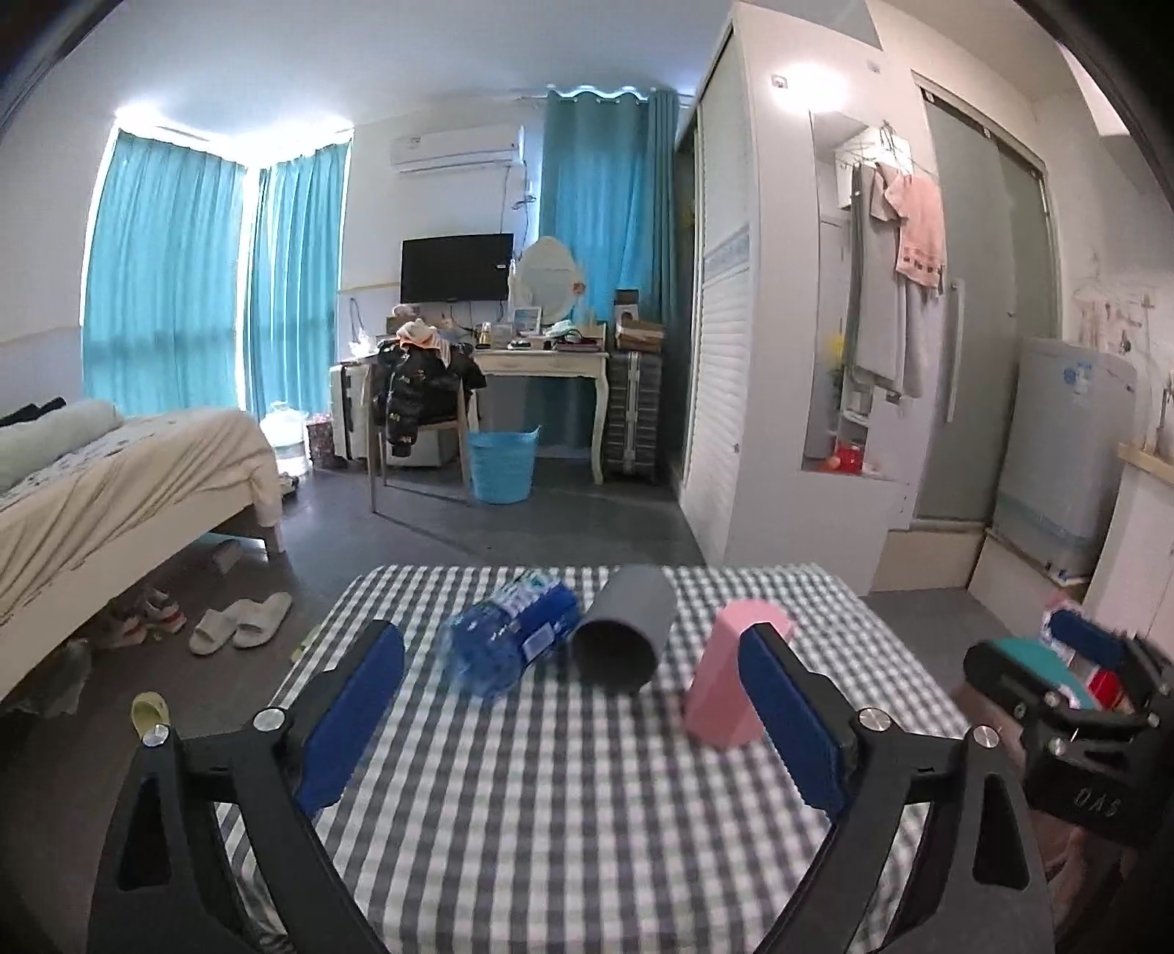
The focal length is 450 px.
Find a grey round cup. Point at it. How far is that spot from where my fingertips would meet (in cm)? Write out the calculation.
Where the fingertips would meet: at (568, 621), depth ≈ 13.1 cm
Grey round cup: at (617, 643), depth ≈ 37.1 cm
Ahead = object depth - fingertip depth = 37.1 - 13.1 = 24.0 cm
Right of the fingertips ≈ 4.1 cm
Down from the fingertips ≈ 8.5 cm
Total distance = √(ahead² + right² + down²) = √(24.0² + 4.1² + 8.5²) = 25.8 cm
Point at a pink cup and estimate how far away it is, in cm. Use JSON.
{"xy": [719, 713], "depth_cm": 27.2}
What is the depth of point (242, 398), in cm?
289.2
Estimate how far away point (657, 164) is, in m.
2.13
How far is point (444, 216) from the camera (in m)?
2.40
